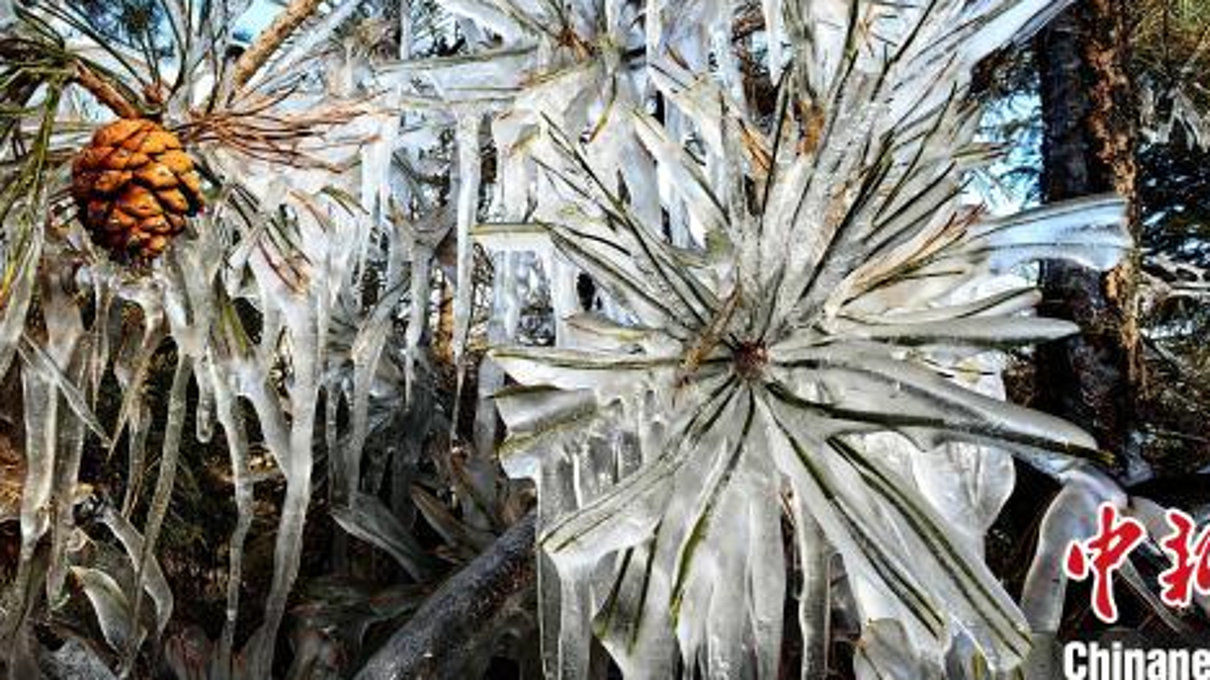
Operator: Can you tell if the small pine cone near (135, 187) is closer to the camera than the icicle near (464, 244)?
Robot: yep
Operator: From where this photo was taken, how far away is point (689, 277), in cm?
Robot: 30.5 centimetres
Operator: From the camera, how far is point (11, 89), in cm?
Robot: 37.9 centimetres
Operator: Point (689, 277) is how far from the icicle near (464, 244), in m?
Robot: 0.142 metres
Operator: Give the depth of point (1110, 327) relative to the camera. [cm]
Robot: 52.3 centimetres
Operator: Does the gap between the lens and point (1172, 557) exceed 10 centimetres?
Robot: yep
